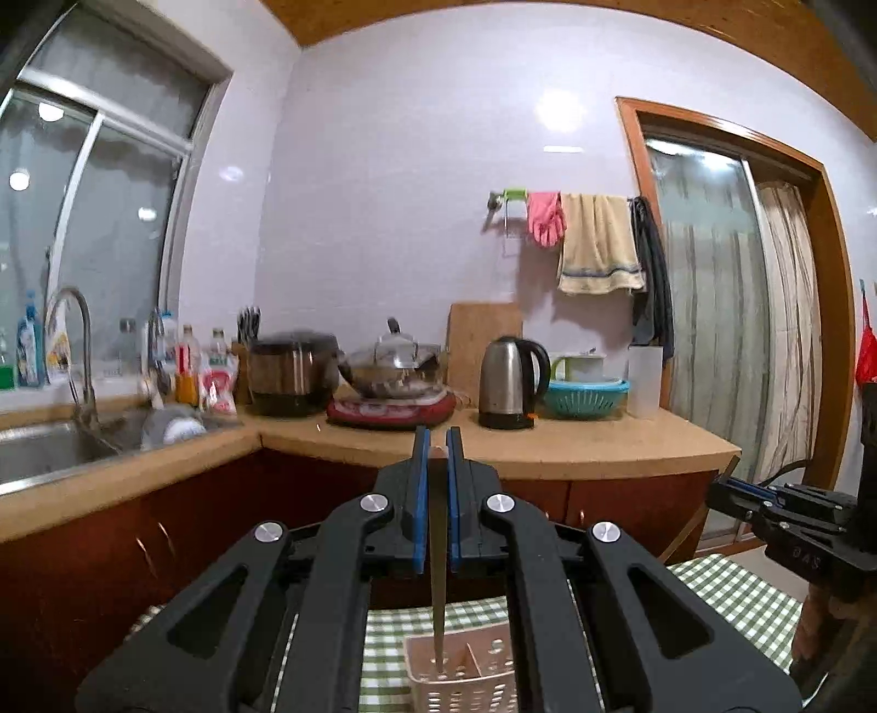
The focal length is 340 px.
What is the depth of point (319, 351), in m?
0.948
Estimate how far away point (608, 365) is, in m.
1.093
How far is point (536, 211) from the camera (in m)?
1.023
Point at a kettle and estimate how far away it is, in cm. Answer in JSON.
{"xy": [510, 392], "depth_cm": 82.0}
